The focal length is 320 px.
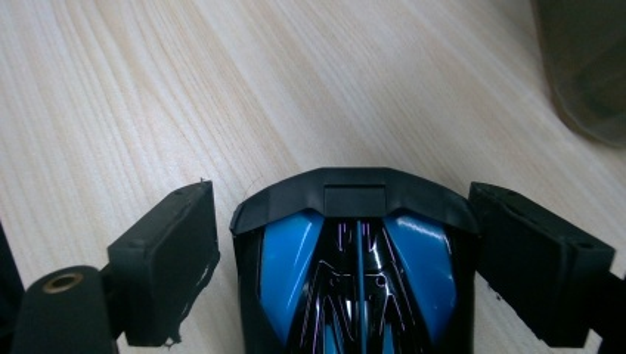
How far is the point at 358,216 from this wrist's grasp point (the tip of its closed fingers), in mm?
36

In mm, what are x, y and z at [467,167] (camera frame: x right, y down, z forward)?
(61, -4, 125)

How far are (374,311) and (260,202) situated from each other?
0.121 feet

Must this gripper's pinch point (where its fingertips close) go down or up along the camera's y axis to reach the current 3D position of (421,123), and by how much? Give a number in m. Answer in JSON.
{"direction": "up", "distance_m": 0.028}

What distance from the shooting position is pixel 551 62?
136mm

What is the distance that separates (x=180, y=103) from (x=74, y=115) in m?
0.044

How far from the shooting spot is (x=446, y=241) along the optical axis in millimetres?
77

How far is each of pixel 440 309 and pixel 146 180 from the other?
0.361 feet

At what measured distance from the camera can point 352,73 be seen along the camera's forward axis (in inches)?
5.40

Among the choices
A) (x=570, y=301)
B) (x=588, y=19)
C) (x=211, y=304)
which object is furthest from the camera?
(x=588, y=19)

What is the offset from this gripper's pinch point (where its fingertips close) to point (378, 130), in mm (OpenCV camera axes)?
(18, -25, 17)

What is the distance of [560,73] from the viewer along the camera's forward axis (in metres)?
0.133

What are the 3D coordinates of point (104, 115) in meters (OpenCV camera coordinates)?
(-0.086, -0.025, 0.131)

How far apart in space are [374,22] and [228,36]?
0.066 metres

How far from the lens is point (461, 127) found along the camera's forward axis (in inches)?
5.12

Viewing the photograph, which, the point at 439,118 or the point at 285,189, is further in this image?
the point at 439,118

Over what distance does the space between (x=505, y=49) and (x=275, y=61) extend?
0.101 metres

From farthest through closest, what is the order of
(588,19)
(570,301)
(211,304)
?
(588,19) → (211,304) → (570,301)

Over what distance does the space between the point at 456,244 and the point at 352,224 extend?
1.01 inches

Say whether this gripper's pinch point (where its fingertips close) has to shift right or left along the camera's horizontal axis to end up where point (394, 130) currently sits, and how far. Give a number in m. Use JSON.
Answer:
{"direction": "right", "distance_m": 0.024}

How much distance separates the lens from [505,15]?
145 millimetres

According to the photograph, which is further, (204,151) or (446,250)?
(204,151)

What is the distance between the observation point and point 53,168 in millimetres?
125

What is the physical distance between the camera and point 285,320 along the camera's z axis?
0.242 ft

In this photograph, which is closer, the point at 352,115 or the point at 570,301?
the point at 570,301

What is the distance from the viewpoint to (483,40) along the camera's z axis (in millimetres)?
141

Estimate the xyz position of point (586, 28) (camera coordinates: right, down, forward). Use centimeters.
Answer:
(11.5, -6.2, 13.4)
